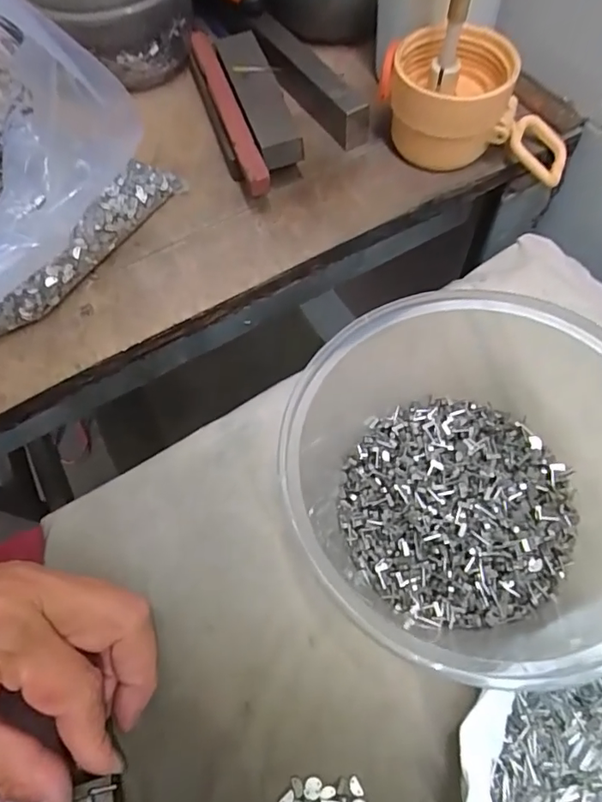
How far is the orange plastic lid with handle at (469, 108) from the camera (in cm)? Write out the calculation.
Edges: (391, 140), (562, 140)
Real span ≈ 9.5 cm
Span in the image = 562 - 391 = 171 px
Focal length ≈ 530 px
Depth = focal length · real span / span in the image = 530 · 9.5 / 171 = 29.4 cm
